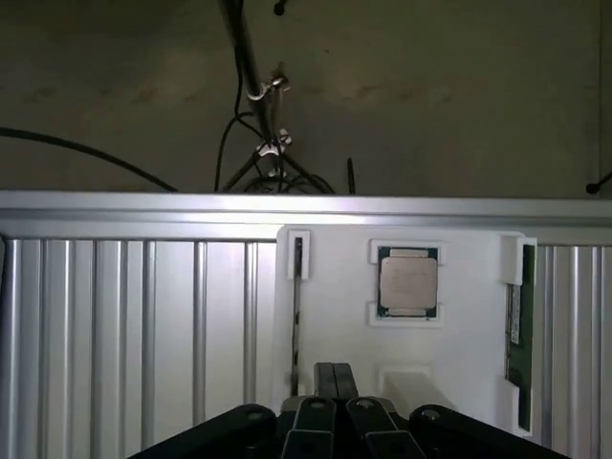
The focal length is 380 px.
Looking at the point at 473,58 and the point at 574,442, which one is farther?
the point at 473,58

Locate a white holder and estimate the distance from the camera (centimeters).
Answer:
(459, 325), 28.8 centimeters

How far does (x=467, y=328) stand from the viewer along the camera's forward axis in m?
0.288

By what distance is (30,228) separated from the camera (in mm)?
285

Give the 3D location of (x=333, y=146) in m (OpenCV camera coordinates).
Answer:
(0.086, -0.268, 1.156)

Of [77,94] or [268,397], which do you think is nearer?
[268,397]

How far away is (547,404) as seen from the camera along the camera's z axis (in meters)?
0.300

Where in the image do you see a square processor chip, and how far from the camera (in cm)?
(409, 283), 27.5 cm

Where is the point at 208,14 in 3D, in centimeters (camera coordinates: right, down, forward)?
(-30.2, -68.8, 117.0)

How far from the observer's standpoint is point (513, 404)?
26.8 cm

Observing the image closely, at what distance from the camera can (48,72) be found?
1.143 m

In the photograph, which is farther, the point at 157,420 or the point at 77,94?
the point at 77,94

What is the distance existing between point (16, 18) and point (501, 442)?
1589mm

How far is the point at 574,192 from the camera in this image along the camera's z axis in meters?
1.179

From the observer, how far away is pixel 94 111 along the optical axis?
1.139m

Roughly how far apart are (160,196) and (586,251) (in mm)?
344

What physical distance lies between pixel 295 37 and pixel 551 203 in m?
1.076

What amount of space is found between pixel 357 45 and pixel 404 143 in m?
0.348

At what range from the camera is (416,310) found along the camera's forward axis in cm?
27.6

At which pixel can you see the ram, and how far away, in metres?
[515,329], 0.279 metres
